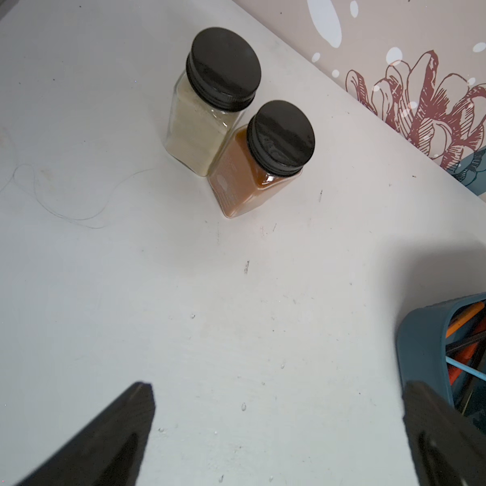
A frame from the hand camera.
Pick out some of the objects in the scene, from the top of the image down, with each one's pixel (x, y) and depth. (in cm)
1. spice jar with black lid: [221, 77]; 15.7 cm
2. spice jar with black lid: [262, 156]; 16.4 cm
3. orange pen: [458, 322]; 35.0 cm

